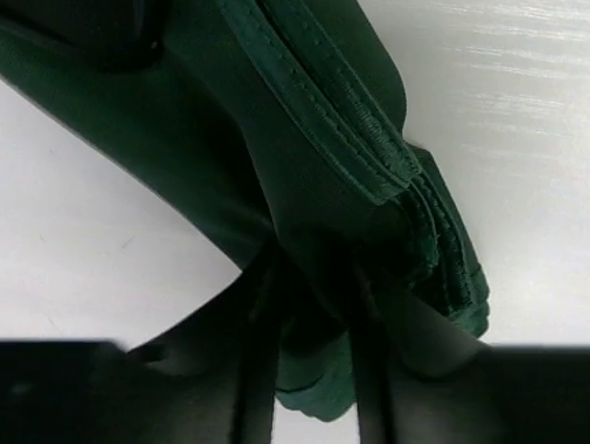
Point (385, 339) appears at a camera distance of 8.2 cm.
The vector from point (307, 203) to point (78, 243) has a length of 8.4 cm.
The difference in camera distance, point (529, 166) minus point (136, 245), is -3.9 cm.
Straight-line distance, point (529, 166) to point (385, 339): 7.3 cm.
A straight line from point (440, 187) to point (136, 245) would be 9.4 cm long.
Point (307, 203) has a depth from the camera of 13.0 cm.
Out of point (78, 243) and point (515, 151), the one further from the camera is point (78, 243).
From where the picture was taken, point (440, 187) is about 13.5 cm away.
